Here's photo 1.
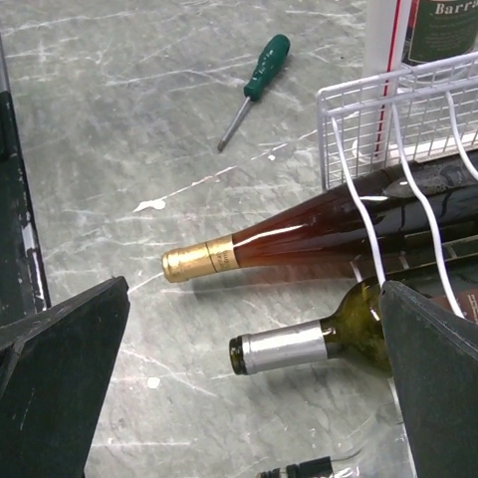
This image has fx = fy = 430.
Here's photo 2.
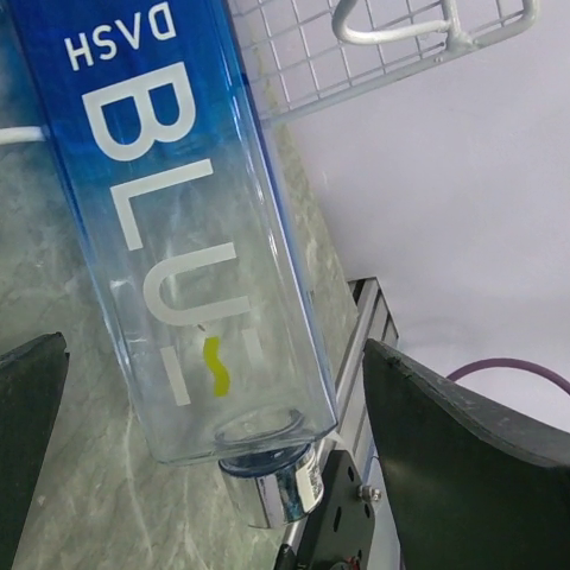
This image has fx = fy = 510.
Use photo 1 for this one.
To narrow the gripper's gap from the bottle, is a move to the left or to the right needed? right
